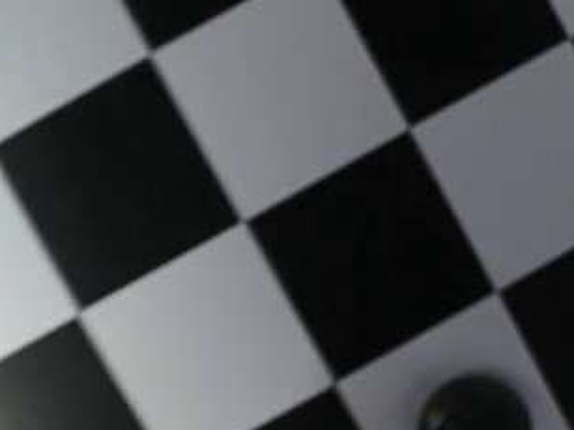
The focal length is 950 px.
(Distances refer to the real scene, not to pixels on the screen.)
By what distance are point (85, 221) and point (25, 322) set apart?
0.066 feet

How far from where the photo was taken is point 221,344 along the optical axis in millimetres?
159

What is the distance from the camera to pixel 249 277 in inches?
6.24

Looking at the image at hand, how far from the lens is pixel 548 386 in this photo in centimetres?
16.1

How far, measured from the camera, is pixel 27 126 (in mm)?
155

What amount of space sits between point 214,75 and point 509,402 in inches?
2.85

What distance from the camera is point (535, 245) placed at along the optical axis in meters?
0.159

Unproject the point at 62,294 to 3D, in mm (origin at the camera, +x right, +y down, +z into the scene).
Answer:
(-38, 13, 158)

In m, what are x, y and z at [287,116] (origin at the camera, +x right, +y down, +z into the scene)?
(0.000, -0.016, 0.156)

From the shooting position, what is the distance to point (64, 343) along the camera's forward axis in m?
0.159

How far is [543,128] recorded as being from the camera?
0.157 metres

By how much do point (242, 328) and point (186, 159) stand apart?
0.030 meters

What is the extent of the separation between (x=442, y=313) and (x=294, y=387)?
1.10 inches

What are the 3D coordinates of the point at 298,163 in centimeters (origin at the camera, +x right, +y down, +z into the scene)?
(0.2, -0.8, 15.7)

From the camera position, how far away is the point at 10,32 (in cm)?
15.4

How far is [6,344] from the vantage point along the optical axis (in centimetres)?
15.9

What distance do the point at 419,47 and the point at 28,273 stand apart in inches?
2.97
